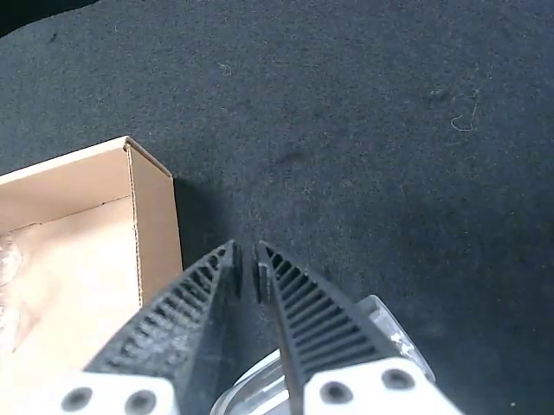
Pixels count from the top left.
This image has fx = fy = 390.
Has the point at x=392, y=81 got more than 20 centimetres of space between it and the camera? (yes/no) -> Yes.
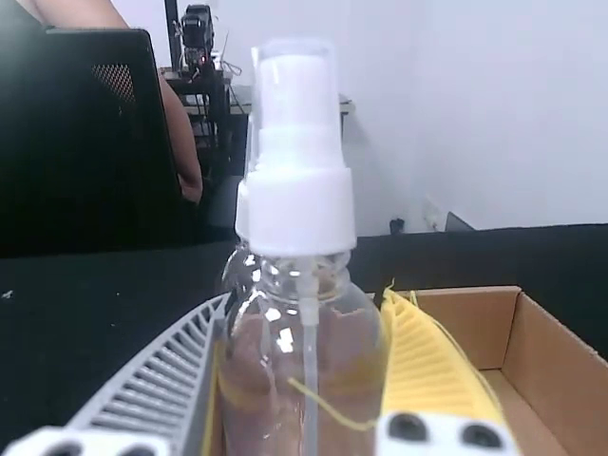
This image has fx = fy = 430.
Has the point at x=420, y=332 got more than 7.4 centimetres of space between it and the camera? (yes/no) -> Yes.
